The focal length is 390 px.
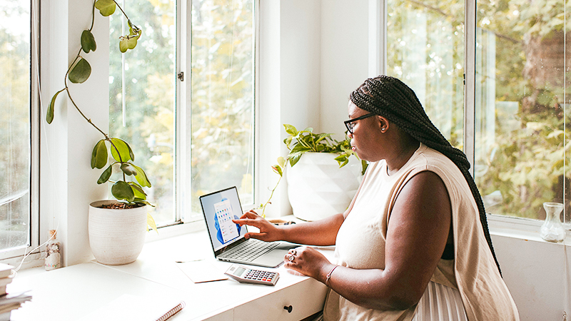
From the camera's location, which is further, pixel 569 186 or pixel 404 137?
pixel 569 186

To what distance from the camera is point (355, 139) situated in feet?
4.19

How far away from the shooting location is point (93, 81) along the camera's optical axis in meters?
1.41

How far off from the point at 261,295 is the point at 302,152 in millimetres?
1005

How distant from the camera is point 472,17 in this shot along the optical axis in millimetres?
1868

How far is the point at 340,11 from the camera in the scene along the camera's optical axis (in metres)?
2.35

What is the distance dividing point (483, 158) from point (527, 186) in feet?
0.72

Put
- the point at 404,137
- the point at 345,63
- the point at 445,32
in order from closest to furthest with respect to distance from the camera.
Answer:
the point at 404,137 → the point at 445,32 → the point at 345,63

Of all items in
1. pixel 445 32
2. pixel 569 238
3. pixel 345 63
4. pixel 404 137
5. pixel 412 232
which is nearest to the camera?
pixel 412 232

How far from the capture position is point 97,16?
1413mm

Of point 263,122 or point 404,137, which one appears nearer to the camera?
point 404,137

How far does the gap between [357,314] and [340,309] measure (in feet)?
0.31

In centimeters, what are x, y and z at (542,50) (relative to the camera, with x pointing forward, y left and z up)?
(169, -110, 47)

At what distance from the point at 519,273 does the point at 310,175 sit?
1008 millimetres

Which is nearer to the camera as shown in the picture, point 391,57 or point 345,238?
point 345,238

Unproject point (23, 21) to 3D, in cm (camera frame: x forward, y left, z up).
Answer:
(133, 89, 47)

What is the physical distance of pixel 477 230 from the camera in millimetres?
1081

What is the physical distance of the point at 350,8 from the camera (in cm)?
230

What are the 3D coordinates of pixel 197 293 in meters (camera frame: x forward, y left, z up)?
(1.14, 0.26, -0.39)

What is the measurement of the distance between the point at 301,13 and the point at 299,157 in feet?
2.89

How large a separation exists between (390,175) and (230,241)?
2.16ft

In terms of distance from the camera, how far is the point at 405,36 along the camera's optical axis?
212cm

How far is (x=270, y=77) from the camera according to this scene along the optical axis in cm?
223
